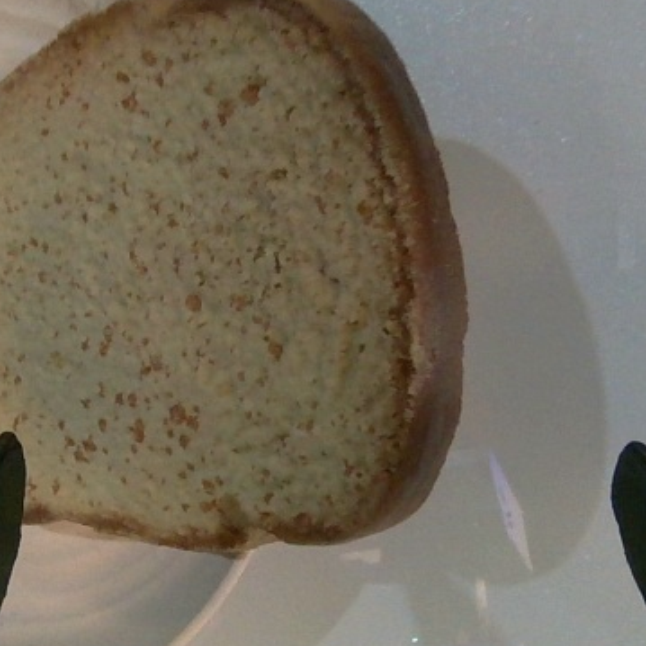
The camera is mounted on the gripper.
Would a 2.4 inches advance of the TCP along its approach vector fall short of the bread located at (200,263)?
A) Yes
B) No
B
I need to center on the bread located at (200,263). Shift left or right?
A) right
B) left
B
